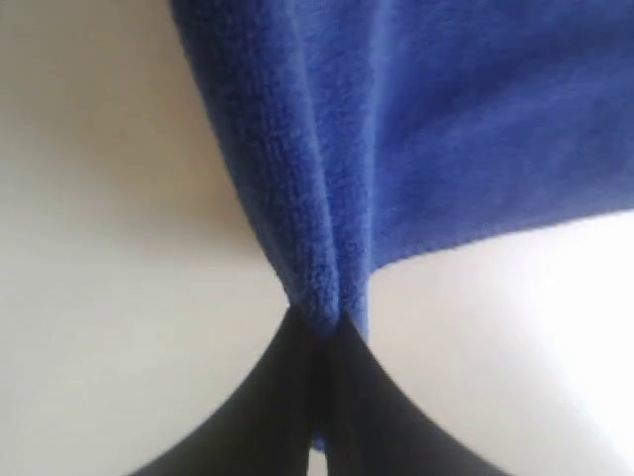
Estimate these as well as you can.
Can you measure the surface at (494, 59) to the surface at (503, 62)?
0.3 centimeters
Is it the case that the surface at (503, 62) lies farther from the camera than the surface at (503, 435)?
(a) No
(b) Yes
a
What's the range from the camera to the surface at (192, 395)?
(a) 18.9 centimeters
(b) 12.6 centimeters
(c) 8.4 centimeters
a
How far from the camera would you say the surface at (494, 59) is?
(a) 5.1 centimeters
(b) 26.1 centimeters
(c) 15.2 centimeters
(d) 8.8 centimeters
c
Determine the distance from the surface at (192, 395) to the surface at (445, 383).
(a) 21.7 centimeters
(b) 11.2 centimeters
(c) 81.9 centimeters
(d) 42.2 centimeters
b
